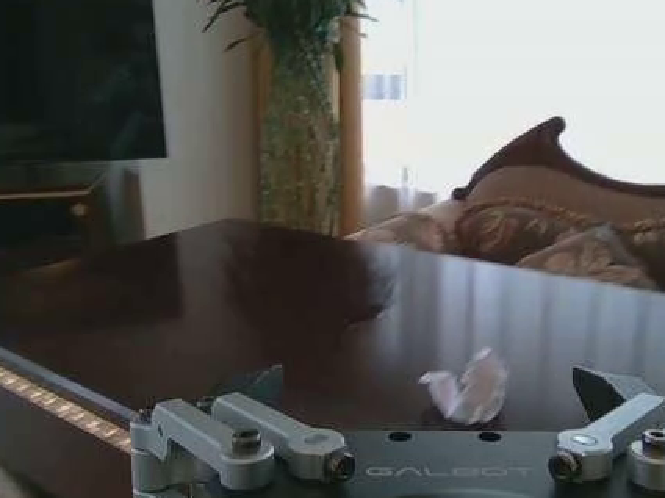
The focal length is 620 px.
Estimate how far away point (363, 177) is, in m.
2.987
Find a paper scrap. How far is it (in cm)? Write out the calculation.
Location: (470, 386)
Endpoints: (435, 407), (507, 376)
Size in pixels = √((507 − 435)² + (407 − 376)²) = 78 px
Actual size ≈ 5.6 cm
Depth = focal length × actual size / size in pixels = 620 × 5.6 / 78 = 44.5 cm
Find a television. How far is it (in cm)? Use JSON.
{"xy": [32, 13], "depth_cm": 213.8}
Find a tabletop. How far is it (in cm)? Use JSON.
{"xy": [219, 312], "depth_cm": 62.1}
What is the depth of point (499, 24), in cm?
249.4
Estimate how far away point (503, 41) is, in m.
2.501
